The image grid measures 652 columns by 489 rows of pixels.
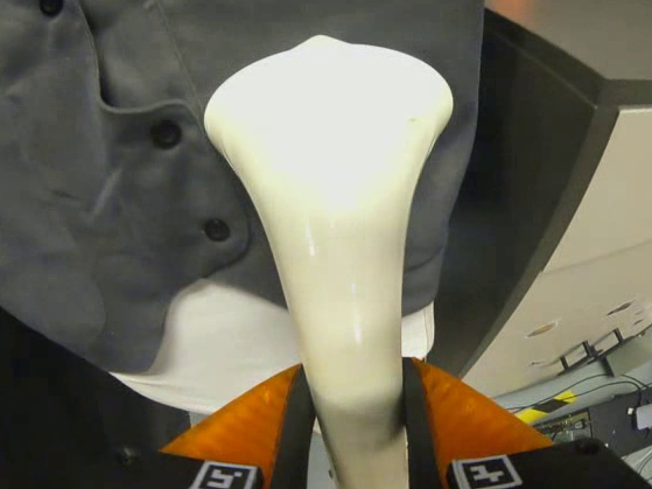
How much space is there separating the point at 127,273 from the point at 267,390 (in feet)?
0.563

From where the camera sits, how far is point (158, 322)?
0.940 ft

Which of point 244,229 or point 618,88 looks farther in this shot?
point 244,229

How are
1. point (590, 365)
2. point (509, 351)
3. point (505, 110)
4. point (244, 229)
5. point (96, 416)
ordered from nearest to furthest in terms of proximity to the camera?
point (505, 110), point (244, 229), point (509, 351), point (96, 416), point (590, 365)

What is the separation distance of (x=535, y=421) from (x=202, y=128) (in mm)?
1416

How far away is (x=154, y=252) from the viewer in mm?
236

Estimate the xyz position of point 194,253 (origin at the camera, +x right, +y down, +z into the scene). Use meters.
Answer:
(-0.087, 0.008, 0.241)

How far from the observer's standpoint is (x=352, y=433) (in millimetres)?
127

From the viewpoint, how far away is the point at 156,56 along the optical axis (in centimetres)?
15.3

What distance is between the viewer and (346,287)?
5.07 inches

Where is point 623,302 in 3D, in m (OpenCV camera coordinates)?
(0.386, 0.099, 0.386)

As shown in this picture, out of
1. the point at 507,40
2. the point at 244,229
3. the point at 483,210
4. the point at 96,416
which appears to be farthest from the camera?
the point at 96,416

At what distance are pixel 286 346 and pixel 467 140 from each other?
0.242 m

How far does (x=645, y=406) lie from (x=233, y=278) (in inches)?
41.80

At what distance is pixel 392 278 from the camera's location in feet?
0.438

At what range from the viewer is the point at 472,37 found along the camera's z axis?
0.153 m

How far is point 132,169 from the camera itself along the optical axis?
189mm

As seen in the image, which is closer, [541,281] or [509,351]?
[541,281]

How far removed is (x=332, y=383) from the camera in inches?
5.08

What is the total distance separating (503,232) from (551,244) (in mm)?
42

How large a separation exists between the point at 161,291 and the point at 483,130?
25.8 cm

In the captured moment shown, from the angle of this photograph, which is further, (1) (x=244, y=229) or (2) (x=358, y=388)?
(1) (x=244, y=229)

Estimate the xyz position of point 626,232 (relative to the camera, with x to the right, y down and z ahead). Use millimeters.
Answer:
(217, -5, 215)
